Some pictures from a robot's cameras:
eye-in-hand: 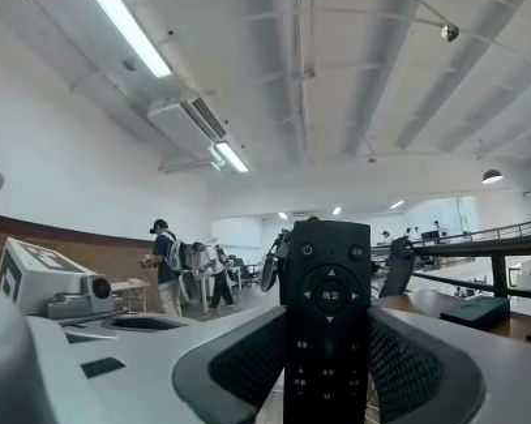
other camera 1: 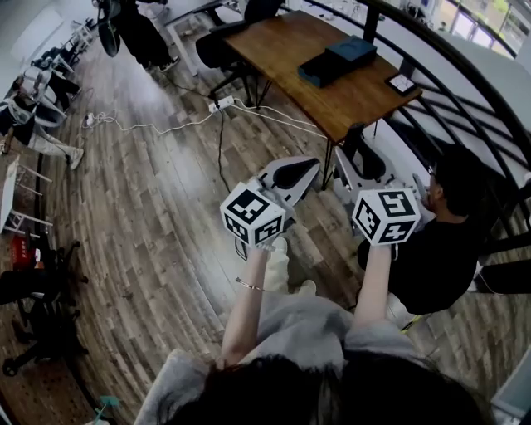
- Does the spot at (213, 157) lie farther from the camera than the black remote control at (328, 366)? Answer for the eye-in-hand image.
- Yes.
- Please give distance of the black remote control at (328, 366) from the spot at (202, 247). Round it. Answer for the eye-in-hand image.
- The black remote control at (328, 366) and the spot at (202, 247) are 4.9 m apart.
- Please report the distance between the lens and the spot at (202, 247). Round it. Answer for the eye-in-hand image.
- The camera sees the spot at (202, 247) at a depth of 4.7 m.
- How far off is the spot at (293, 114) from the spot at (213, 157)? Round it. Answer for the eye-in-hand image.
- A string stretched from the spot at (213, 157) to the spot at (293, 114) would measure 1.6 m.
